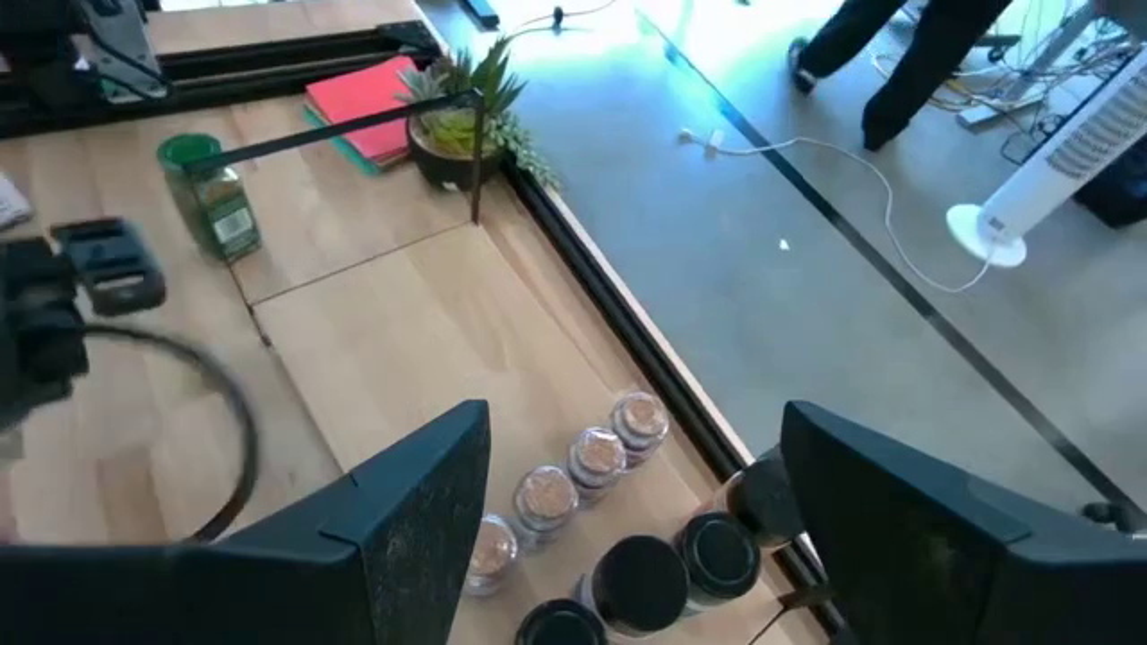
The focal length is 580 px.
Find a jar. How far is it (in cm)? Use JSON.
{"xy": [638, 418], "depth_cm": 38.7}
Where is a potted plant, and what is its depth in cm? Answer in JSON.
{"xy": [439, 131], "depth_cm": 55.4}
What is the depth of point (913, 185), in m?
2.215
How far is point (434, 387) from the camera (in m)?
0.433
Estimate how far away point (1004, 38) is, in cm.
279.4
